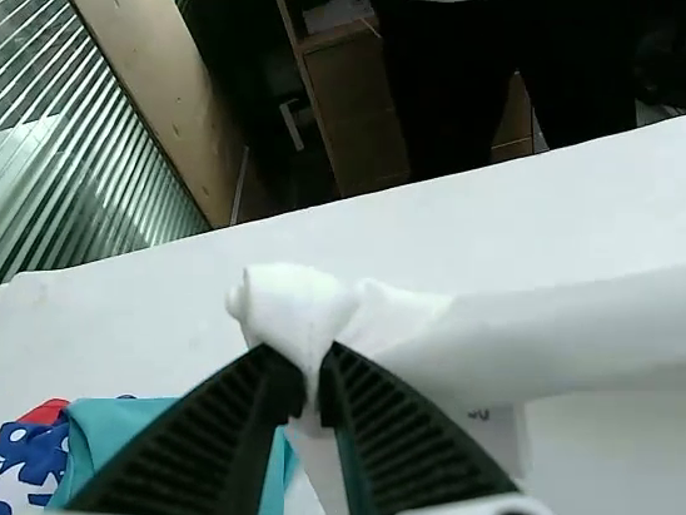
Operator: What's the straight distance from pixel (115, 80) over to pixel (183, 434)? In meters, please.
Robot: 1.231 m
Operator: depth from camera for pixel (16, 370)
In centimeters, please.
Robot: 54.2 cm
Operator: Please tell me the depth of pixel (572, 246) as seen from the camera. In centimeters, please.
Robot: 48.2 cm
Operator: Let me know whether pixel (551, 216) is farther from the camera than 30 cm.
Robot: yes
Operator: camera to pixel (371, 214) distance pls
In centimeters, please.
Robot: 57.5 cm
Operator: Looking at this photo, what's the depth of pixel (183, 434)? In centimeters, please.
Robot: 9.4 cm
